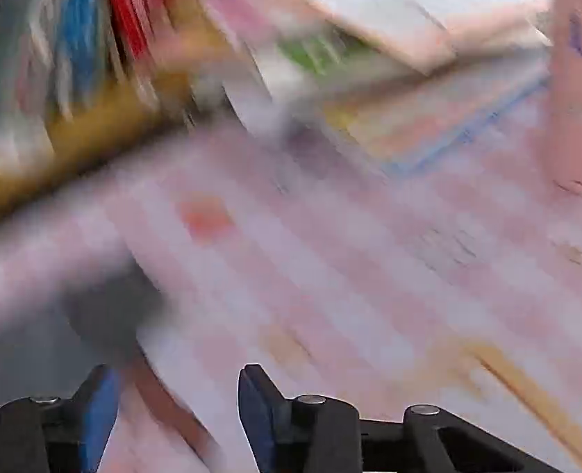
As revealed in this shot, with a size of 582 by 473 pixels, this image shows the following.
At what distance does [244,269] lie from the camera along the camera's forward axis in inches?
14.05

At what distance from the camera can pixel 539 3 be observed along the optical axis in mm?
402

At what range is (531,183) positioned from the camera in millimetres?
370

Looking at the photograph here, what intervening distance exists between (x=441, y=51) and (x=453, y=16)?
0.175 feet

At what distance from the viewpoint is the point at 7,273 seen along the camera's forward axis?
39.8cm

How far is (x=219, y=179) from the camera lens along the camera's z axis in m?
0.437

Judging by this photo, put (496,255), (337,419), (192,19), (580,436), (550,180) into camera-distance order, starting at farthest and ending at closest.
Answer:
(192,19) → (550,180) → (496,255) → (580,436) → (337,419)

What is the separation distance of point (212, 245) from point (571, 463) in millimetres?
283

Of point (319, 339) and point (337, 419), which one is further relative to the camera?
point (319, 339)

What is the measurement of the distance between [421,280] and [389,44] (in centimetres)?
16.4

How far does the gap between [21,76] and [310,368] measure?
0.395 m

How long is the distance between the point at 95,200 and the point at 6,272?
0.346ft

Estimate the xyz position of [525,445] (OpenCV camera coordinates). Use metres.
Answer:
(0.127, 0.104, 0.235)

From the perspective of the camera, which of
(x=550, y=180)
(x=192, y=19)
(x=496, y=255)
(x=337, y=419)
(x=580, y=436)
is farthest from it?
(x=192, y=19)

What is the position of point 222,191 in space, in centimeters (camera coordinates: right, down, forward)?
(-5.6, -3.7, 42.4)

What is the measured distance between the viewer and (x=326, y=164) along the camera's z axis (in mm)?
425

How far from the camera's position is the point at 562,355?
0.267 m

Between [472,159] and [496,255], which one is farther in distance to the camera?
[472,159]

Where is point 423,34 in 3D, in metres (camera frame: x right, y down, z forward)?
(0.102, -0.145, 0.351)

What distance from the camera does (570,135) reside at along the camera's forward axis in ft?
1.088

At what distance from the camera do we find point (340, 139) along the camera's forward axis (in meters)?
0.421

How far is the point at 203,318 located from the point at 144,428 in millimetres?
83

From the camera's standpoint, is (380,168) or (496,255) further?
(380,168)
